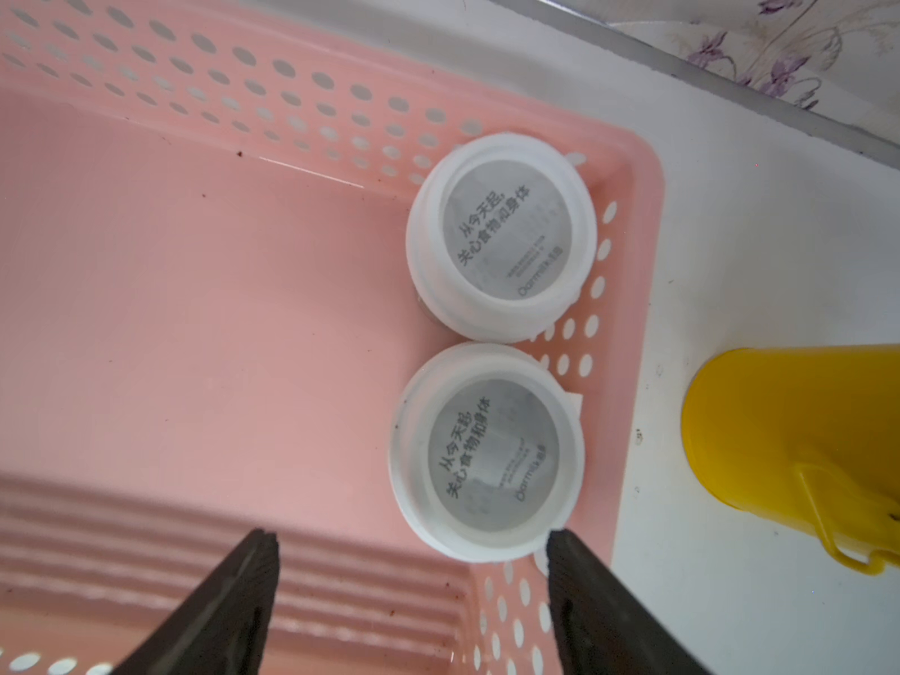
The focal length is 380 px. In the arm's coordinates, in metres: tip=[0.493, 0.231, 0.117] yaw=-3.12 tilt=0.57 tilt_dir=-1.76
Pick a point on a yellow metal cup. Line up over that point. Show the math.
Yellow metal cup: at (811, 430)
Going straight down, the gripper lands at: (391, 502)
Offset right in the picture ≈ 0.179 m
Offset up in the picture ≈ 0.020 m
Picture right, in the arm's axes = (cos(yaw), sin(yaw)) = (cos(-3.12), sin(-3.12)) = (-1.000, -0.022)
Picture up, in the arm's axes = (-sin(yaw), cos(yaw)) = (0.022, -1.000)
Move = offset right × picture right + offset up × picture up = 0.179 × (-1.000, -0.022) + 0.020 × (0.022, -1.000) = (-0.179, -0.024) m
New position = tip + move = (0.493, 0.231) + (-0.179, -0.024) = (0.314, 0.207) m
Distance to move = √((-0.179)² + (-0.024)²) = 0.181 m
Lined up before moving (within 0.02 m)? 0.181 ≥ 0.02, so no
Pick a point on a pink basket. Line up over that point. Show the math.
Pink basket: at (148, 333)
Going straight down, the gripper lands at: (391, 502)
Offset right in the picture ≈ -0.119 m
Offset up in the picture ≈ 0.060 m
Picture right, in the arm's axes = (cos(yaw), sin(yaw)) = (cos(-3.12), sin(-3.12)) = (-1.000, -0.022)
Picture up, in the arm's axes = (-sin(yaw), cos(yaw)) = (0.022, -1.000)
Move = offset right × picture right + offset up × picture up = -0.119 × (-1.000, -0.022) + 0.060 × (0.022, -1.000) = (0.120, -0.057) m
New position = tip + move = (0.493, 0.231) + (0.120, -0.057) = (0.613, 0.174) m
Distance to move = √(0.120² + (-0.057)²) = 0.133 m
Lined up before moving (within 0.02 m)? 0.133 ≥ 0.02, so no
